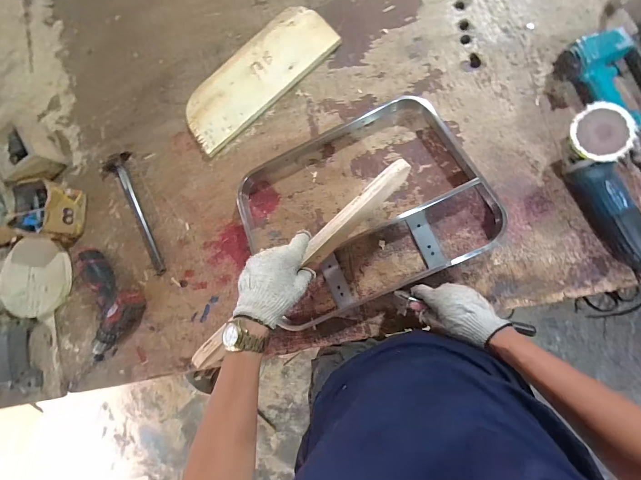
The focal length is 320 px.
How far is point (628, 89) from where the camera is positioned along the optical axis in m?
0.56

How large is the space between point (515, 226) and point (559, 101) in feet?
0.84

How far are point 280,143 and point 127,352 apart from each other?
0.56 metres

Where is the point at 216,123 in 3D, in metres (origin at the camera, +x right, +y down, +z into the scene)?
(-0.224, -0.253, 0.695)

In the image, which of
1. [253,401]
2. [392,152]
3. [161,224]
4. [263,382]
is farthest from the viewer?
[263,382]

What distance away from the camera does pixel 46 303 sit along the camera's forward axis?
2.406ft

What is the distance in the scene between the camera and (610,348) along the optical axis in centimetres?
111.8

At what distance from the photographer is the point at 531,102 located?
59.6cm

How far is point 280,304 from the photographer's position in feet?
1.37

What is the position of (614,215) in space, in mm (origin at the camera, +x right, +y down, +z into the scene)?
(484, -40, 510)

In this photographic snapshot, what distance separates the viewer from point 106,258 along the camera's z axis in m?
0.72

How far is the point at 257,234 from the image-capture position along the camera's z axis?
664 millimetres

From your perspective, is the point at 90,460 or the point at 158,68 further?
the point at 90,460

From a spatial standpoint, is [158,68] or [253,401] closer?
[253,401]

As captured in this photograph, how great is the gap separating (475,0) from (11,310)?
1.20 meters

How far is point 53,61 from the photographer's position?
0.78 metres

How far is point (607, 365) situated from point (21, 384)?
1724 millimetres

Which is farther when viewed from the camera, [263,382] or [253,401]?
[263,382]

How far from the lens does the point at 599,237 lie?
21.59 inches

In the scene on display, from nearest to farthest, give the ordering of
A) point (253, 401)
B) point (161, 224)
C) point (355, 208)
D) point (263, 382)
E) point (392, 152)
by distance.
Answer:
1. point (253, 401)
2. point (355, 208)
3. point (392, 152)
4. point (161, 224)
5. point (263, 382)

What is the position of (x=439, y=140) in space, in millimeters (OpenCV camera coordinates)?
(238, -199, 624)

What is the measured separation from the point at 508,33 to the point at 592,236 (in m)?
0.42

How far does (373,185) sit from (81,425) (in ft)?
5.80
